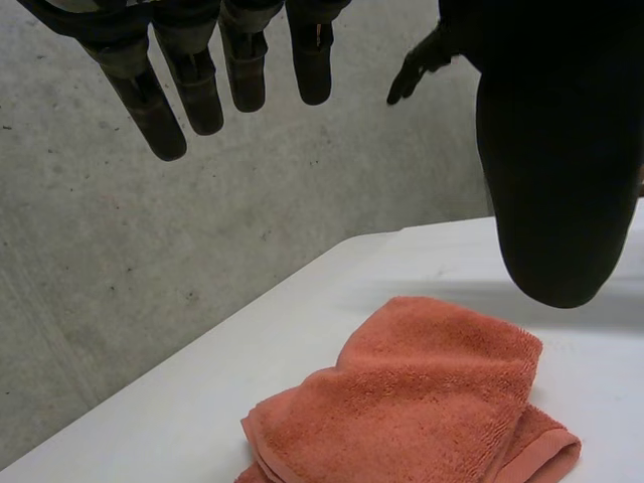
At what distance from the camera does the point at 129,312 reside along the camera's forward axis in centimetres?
65.2

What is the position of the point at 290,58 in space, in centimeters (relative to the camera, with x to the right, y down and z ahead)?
(-7.8, -44.6, 94.2)

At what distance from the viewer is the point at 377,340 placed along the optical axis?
0.34 meters

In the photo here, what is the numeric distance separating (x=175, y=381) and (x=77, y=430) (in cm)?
14.3

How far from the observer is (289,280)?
33.75 inches

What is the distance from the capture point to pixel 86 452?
48.5cm

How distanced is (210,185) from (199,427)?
0.47 m

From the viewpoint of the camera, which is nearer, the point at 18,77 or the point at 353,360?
the point at 353,360

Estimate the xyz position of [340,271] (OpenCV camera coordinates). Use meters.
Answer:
(0.035, 0.052, 0.781)

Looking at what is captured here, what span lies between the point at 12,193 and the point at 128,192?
0.514ft

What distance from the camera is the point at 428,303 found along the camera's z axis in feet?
1.16

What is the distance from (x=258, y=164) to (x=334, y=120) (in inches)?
11.42

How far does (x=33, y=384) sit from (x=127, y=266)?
0.687 ft

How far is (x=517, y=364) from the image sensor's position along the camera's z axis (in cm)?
27.9

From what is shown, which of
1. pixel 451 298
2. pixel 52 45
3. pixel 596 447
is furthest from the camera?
pixel 52 45

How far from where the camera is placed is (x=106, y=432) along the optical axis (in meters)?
0.52

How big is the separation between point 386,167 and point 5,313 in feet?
3.12

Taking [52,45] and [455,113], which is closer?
[52,45]

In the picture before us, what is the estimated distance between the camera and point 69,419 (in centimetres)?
58.3

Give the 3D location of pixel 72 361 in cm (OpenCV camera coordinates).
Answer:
(-37.8, 17.7, 59.1)

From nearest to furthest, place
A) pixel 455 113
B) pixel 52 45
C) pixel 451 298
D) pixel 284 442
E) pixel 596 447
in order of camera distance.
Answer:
pixel 596 447 → pixel 284 442 → pixel 451 298 → pixel 52 45 → pixel 455 113

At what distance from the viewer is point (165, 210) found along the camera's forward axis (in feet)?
2.32

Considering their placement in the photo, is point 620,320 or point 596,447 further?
point 620,320
